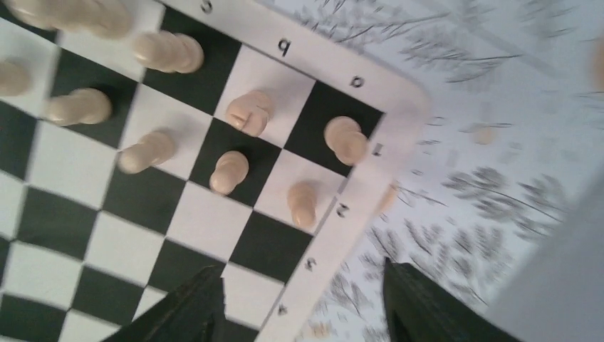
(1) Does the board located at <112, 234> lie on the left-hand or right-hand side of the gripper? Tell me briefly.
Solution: It's left for the board located at <112, 234>.
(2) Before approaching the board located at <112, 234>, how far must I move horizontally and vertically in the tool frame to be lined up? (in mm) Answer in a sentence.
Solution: It's 110 mm to the left and 31 mm down in the gripper's frame.
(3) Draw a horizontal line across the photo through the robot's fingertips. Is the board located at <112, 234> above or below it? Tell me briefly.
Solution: In the photo, the board located at <112, 234> is above the robot's fingertips.
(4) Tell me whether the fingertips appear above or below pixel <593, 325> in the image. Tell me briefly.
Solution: In the image, the fingertips are above pixel <593, 325>.
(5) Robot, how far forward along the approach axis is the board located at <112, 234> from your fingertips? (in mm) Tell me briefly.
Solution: 63 mm more.
